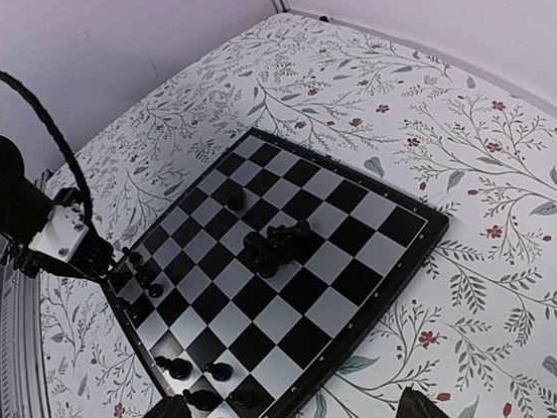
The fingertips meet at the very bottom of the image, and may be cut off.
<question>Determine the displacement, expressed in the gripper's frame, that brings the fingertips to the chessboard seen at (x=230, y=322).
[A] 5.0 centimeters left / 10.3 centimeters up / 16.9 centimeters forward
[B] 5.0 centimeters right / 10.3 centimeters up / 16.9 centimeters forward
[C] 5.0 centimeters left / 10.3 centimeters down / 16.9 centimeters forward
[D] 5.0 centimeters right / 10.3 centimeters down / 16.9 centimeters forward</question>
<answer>C</answer>
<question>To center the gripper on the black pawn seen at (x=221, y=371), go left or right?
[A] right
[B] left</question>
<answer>B</answer>
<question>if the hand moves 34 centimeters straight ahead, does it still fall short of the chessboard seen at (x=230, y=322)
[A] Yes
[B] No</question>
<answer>B</answer>
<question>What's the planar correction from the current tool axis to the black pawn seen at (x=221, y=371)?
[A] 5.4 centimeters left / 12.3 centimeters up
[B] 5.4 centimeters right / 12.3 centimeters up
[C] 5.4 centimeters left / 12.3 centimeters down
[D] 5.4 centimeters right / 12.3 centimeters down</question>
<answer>C</answer>
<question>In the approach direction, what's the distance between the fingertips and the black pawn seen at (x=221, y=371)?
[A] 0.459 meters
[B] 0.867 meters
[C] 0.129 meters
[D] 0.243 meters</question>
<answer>C</answer>
